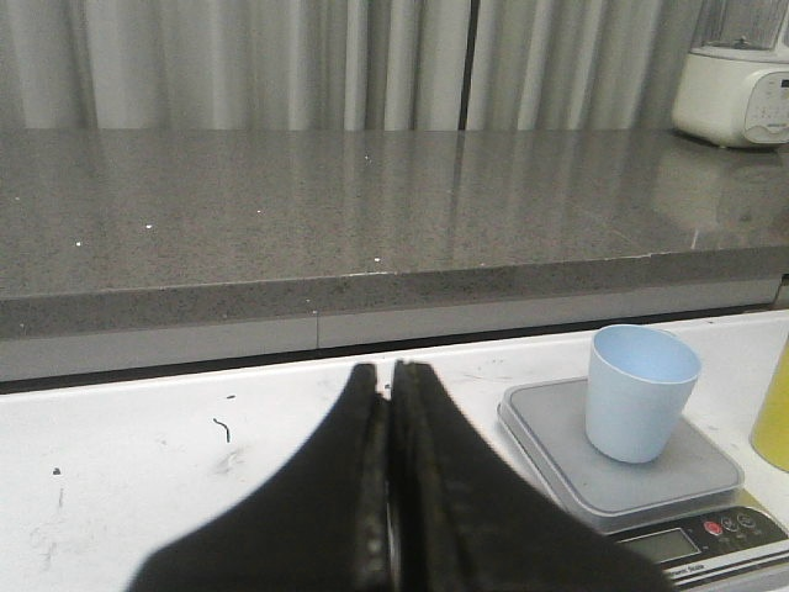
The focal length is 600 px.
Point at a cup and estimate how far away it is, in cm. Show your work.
Pixel: (634, 413)
Opposite edges: (631, 461), (650, 328)
Size in pixels = √((650 - 631)² + (461 - 328)²) = 134 px
Physical size ≈ 10.1 cm
Distance = focal length × physical size / size in pixels = 600 × 10.1 / 134 = 45.2 cm
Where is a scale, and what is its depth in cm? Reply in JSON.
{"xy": [681, 508], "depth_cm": 43.2}
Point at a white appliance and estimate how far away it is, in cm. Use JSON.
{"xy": [732, 93], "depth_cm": 114.9}
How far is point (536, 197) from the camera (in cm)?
85.4
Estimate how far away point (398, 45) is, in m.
1.16
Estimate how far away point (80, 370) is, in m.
0.57
